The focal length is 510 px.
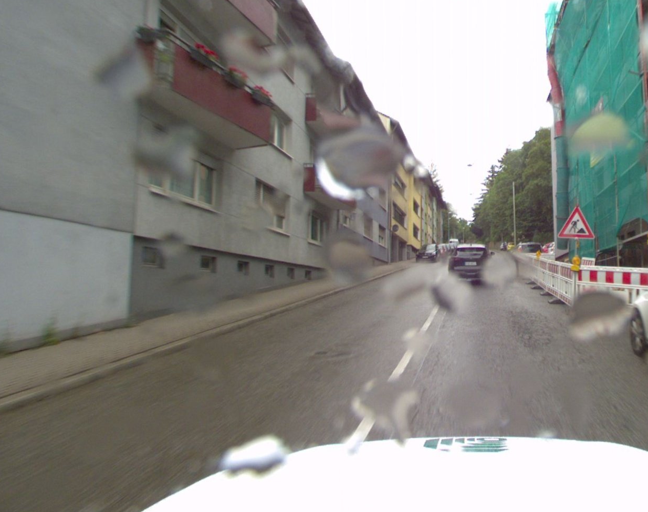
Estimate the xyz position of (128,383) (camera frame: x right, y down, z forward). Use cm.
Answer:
(-225, 152, 709)

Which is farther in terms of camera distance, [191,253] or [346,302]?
[346,302]

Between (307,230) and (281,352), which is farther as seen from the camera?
(307,230)

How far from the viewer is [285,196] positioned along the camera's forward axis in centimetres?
1917

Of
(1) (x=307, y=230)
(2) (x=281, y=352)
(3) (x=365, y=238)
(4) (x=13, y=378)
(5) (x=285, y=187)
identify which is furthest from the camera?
(3) (x=365, y=238)

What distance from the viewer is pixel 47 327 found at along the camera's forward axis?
358 inches

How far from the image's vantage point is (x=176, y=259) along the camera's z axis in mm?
12575

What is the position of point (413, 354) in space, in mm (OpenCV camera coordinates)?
(1288, 1396, 7257)

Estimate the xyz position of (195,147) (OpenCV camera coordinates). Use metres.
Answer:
(-2.89, -2.59, 13.37)

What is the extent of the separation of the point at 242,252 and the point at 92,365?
7.87m

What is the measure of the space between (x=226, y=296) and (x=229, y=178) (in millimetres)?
3142

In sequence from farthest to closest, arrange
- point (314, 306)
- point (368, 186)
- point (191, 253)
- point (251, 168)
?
point (368, 186), point (251, 168), point (314, 306), point (191, 253)

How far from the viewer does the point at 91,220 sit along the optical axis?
9960 mm

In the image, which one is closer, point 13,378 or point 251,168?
point 13,378

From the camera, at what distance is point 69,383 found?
7014 mm

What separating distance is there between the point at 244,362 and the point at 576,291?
463 inches

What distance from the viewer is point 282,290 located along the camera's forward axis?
60.1 ft

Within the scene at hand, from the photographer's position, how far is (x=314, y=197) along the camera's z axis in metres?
21.7

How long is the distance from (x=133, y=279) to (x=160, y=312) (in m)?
1.12

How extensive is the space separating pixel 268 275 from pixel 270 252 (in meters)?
0.87

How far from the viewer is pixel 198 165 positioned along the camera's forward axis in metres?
13.8

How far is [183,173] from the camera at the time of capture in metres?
13.2

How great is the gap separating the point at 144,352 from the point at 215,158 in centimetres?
691
